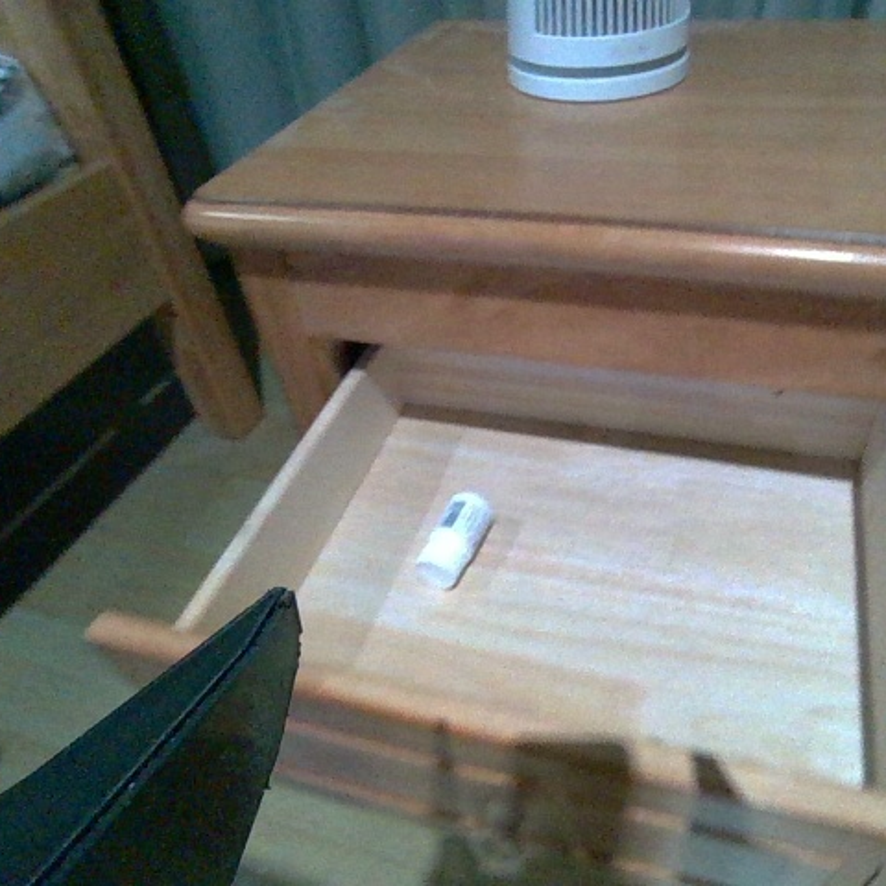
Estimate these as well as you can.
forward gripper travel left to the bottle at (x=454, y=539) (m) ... 0.283
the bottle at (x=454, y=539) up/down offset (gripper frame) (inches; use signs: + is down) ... 7.8
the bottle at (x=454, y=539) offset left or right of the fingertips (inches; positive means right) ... -2.2
